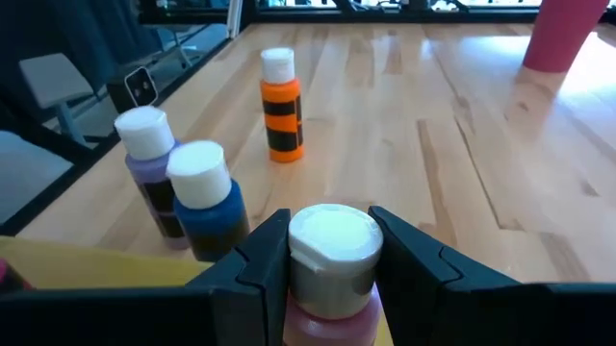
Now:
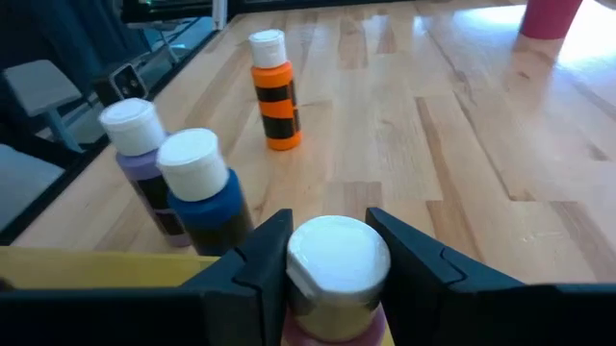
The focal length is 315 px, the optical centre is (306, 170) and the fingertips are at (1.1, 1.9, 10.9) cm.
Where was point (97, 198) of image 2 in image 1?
[102, 195]
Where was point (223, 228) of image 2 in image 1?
[223, 236]
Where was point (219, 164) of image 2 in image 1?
[224, 176]
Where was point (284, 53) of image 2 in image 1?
[293, 70]
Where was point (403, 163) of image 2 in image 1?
[400, 184]
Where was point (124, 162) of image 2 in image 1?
[133, 165]
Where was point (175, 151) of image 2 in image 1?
[184, 161]
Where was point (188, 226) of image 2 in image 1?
[189, 231]
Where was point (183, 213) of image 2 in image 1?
[185, 219]
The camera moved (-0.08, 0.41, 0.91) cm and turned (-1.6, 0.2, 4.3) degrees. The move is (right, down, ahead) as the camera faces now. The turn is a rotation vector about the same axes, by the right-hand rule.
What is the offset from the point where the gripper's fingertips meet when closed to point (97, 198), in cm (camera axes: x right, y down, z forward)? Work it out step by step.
In image 1: (102, 195)
Lens distortion: small
With the camera's turn undone = (102, 195) rotated by (1.6, -0.2, -4.3) degrees = (103, 201)
Disparity in x = 103 - 97 = 6 px, too small to triangulate
Depth by eye ~ 26.4 cm
Right of the camera ~ -17.7 cm
Down from the camera ~ 2.4 cm
From the fingertips = (right, down, depth) - fingertips = (-17.7, 2.4, 26.4) - (1.1, 1.9, 10.9) = (-18.8, 0.5, 15.5) cm
Between the fingers? no
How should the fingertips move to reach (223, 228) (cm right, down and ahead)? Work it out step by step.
In image 1: (223, 236)
Lens distortion: small
With the camera's turn undone = (223, 236) rotated by (1.6, -0.2, -4.3) degrees = (227, 233)
Disparity in y = 233 - 228 = 5 px, too small to triangulate
Depth by eye ~ 14.6 cm
Right of the camera = (x - centre x) * depth / focal length = (223 - 306) * 14.6 / 315 = -3.8 cm
Down from the camera = (y - centre y) * depth / focal length = (228 - 170) * 14.6 / 315 = 2.7 cm
From the fingertips = (right, down, depth) - fingertips = (-3.8, 2.7, 14.6) - (1.1, 1.9, 10.9) = (-4.9, 0.8, 3.7) cm
Between the fingers? no
